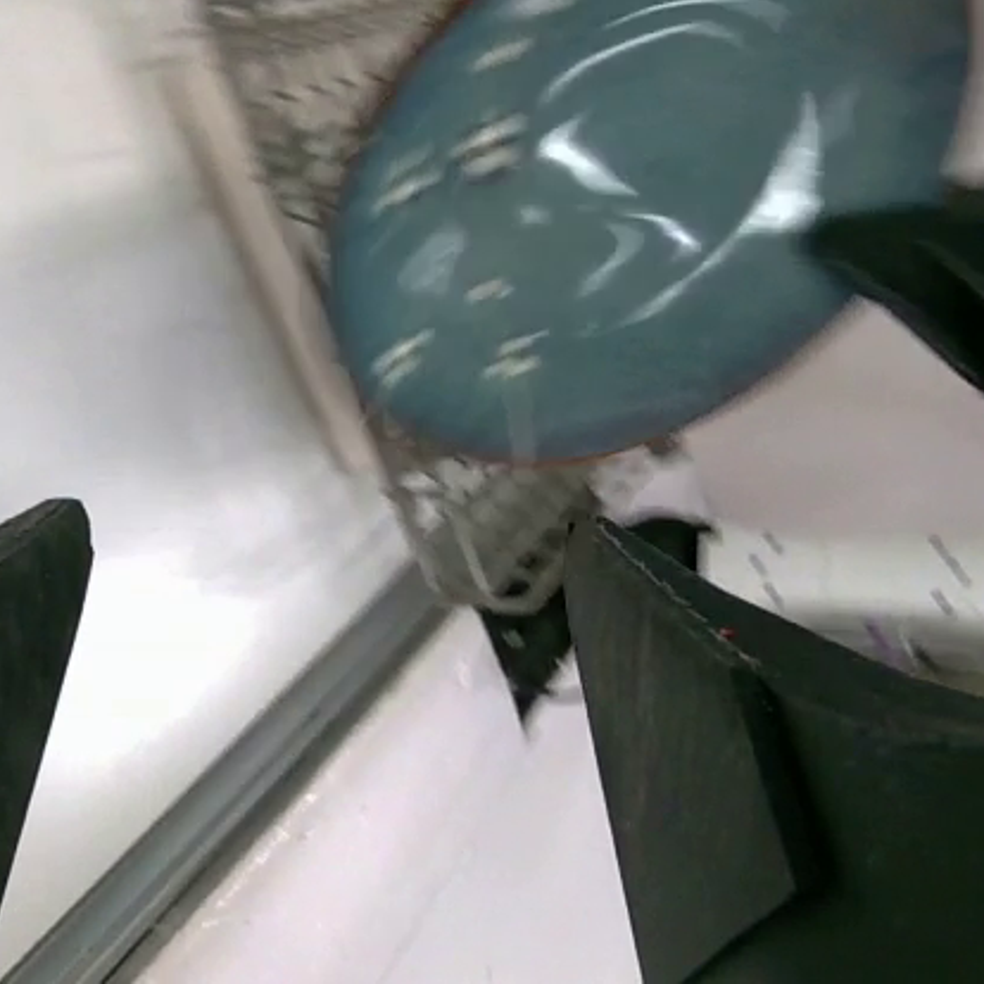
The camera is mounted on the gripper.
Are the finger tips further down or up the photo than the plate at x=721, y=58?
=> down
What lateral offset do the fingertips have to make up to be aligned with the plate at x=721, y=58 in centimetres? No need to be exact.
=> right 11
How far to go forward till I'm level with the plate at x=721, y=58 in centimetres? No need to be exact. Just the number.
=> 17
